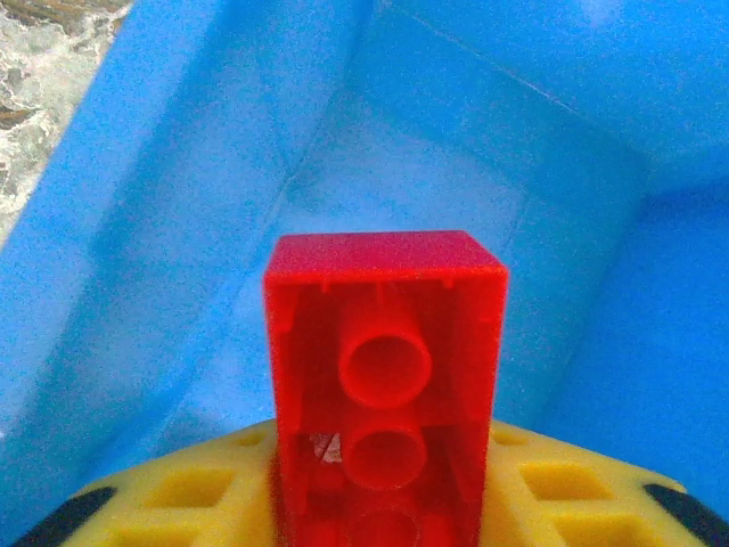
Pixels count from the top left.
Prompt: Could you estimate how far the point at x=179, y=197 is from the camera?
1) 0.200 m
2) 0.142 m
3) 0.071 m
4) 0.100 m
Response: 3

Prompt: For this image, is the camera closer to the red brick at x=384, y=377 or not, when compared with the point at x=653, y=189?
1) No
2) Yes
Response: 2

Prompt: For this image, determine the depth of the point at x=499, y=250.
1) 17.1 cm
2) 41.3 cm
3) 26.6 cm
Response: 1

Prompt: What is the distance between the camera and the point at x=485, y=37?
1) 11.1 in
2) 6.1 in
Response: 2

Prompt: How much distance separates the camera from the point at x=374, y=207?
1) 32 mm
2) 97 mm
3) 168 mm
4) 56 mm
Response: 3

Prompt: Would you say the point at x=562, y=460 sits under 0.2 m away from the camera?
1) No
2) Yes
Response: 2

